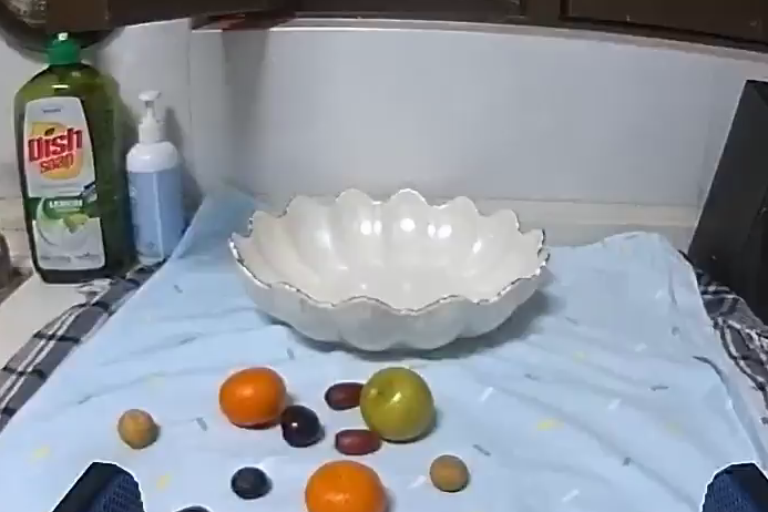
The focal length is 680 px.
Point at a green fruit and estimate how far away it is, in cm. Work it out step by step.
Pixel: (398, 408)
Endpoints: (359, 404), (433, 404)
Span in pixels = 433 - 359 = 74 px
Physical span ≈ 4.8 cm
Distance = focal length · physical span / span in pixels = 680 · 4.8 / 74 = 44.1 cm
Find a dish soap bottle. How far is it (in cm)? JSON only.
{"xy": [65, 112], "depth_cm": 58.5}
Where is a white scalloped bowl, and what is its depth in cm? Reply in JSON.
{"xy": [403, 273], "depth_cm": 68.7}
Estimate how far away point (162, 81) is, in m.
0.690
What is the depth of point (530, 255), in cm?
62.2
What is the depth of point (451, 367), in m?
0.530
